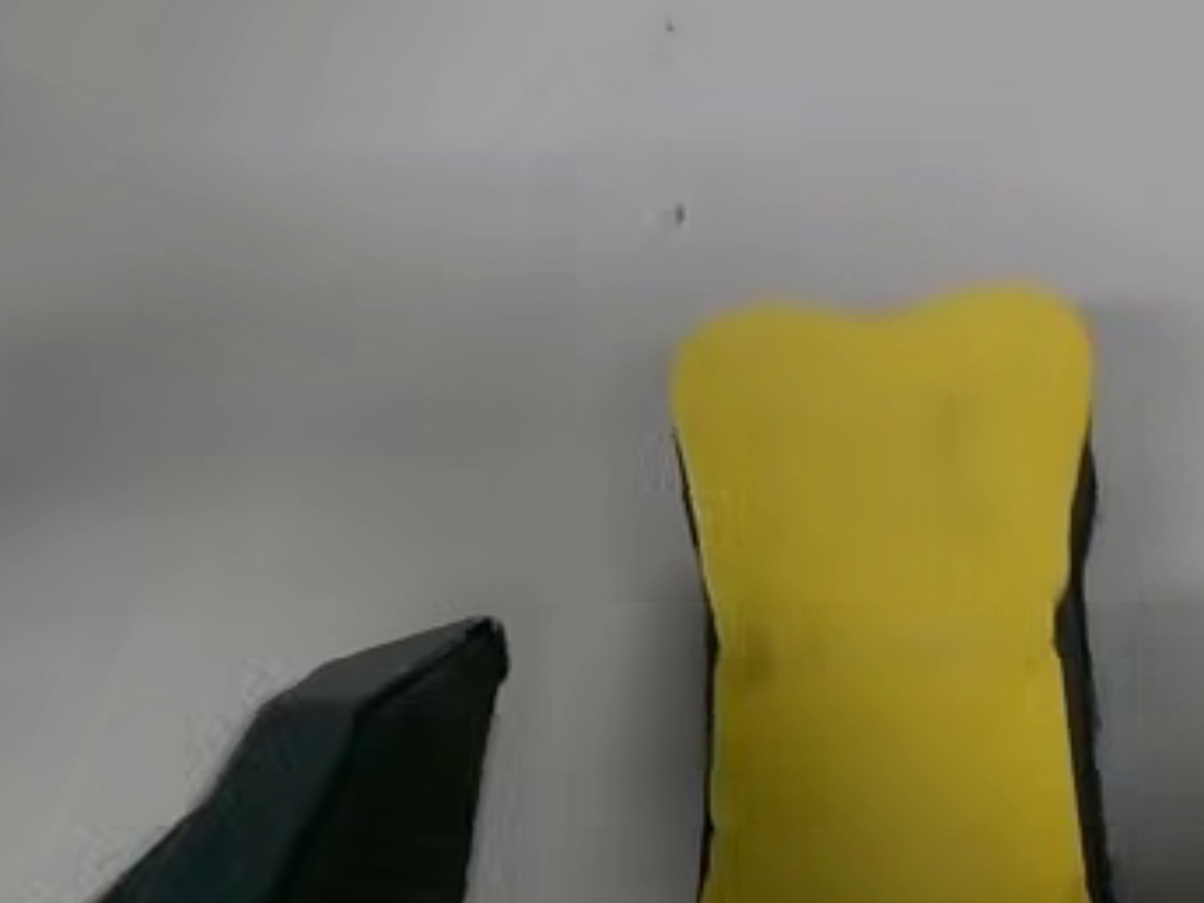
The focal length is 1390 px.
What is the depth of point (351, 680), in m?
0.083
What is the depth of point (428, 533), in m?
0.129
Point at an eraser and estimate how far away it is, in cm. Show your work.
Pixel: (890, 722)
Opposite edges: (711, 737), (1092, 732)
Size in the image = √((1092 - 711)² + (737 - 732)²) = 381 px
True size ≈ 2.8 cm
Distance from the camera = focal length · true size / size in the image = 1390 · 2.8 / 381 = 10.2 cm
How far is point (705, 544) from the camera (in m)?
0.109
